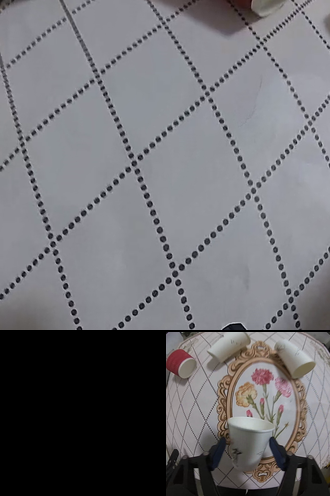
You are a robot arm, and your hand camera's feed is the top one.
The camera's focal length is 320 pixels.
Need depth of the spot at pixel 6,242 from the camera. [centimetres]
15.9
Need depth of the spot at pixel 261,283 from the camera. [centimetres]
15.8
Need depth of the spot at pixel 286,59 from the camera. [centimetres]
20.3
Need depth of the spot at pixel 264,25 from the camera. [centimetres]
21.3
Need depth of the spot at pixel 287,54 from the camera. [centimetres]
20.5
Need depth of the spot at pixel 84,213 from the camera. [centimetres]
16.6
